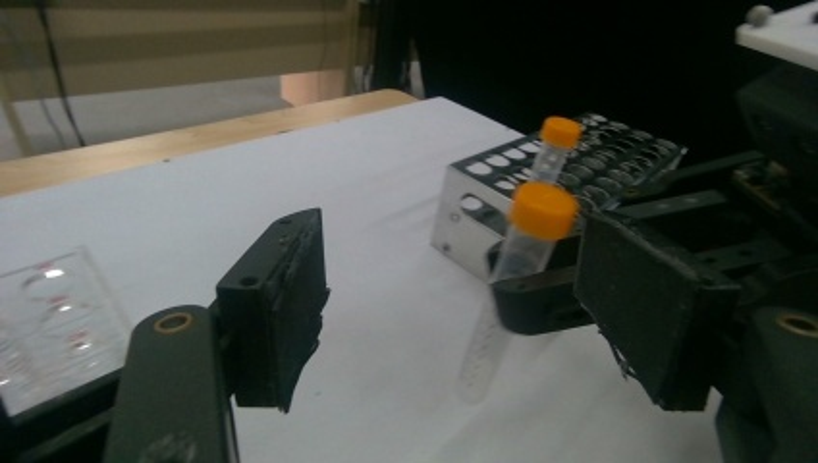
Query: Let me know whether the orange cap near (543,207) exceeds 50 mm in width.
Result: no
